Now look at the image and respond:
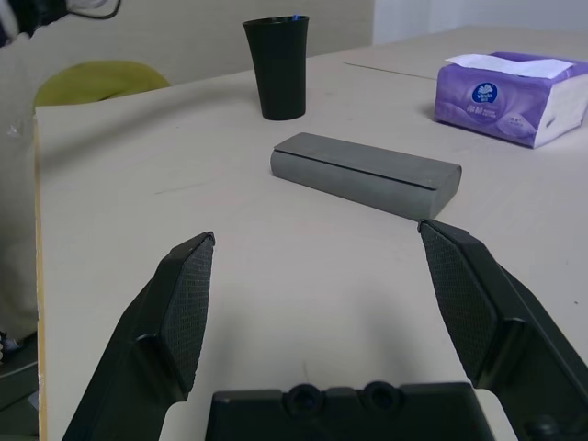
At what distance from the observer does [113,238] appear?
0.281 meters

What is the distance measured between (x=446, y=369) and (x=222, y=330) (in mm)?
113

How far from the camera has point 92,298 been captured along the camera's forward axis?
22.5cm

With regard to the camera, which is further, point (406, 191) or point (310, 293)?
point (406, 191)

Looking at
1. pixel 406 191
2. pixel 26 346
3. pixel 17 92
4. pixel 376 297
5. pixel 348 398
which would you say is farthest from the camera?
pixel 26 346

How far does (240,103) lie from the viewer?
578mm

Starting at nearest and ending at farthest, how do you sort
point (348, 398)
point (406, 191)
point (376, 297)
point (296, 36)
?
point (348, 398) < point (376, 297) < point (406, 191) < point (296, 36)

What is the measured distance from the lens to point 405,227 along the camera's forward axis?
262 millimetres

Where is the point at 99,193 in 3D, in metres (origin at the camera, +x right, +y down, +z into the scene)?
(-0.186, -0.026, 0.349)

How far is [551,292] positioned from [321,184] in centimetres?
18.2

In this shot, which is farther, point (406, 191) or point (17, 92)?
point (17, 92)

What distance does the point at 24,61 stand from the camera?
883 millimetres

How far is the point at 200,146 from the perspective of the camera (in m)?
0.434

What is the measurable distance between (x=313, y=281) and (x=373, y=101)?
387 mm

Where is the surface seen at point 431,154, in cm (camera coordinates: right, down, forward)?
(14.2, -6.5, 36.1)

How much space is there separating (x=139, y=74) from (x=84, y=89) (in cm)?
15.1

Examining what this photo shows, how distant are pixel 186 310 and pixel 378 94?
0.535 m

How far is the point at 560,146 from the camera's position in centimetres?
35.6

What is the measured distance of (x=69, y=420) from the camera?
0.511 feet

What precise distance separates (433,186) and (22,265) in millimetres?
1244

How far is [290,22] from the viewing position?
0.419m

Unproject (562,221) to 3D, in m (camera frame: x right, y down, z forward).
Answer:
(0.193, 0.002, 0.253)

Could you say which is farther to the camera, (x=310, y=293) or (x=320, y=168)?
(x=320, y=168)
